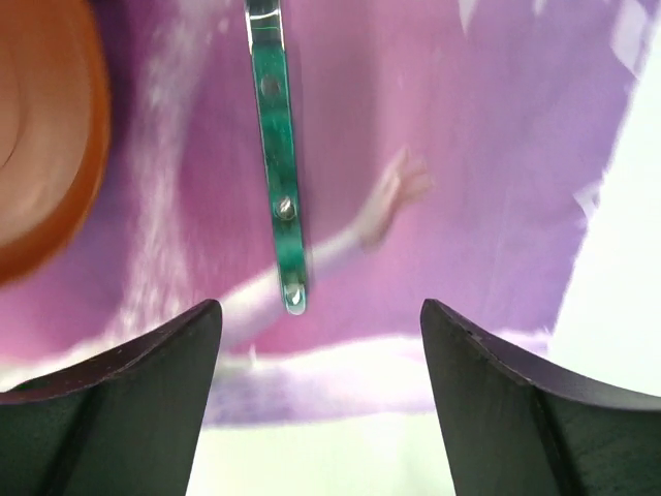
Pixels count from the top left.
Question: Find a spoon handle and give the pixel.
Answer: 281,176

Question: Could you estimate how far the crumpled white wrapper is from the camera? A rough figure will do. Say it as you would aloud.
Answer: can't see any crumpled white wrapper

